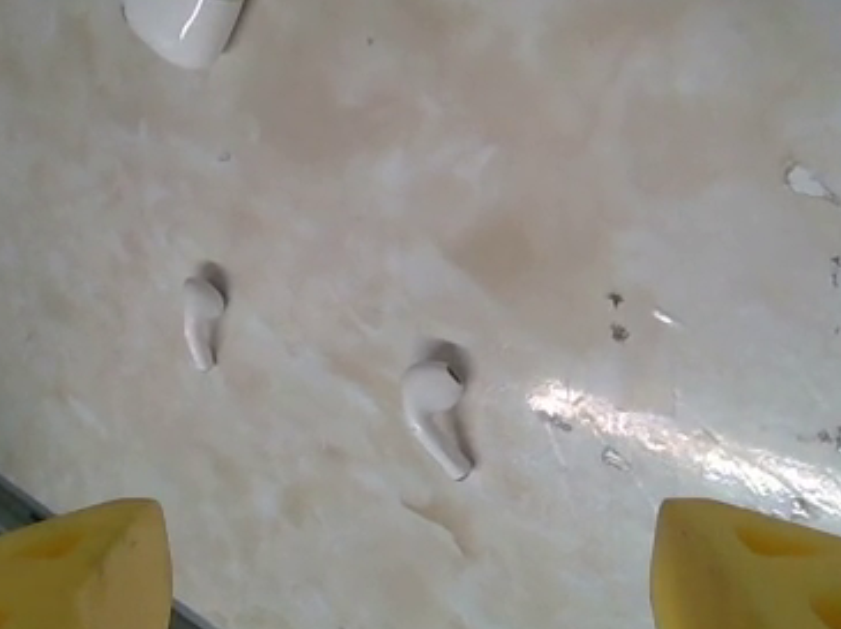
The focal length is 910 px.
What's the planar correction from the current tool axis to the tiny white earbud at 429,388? It's 6 mm right and 79 mm down in the gripper's frame.
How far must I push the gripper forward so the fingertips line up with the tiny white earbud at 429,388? 129 mm in the pointing direction.
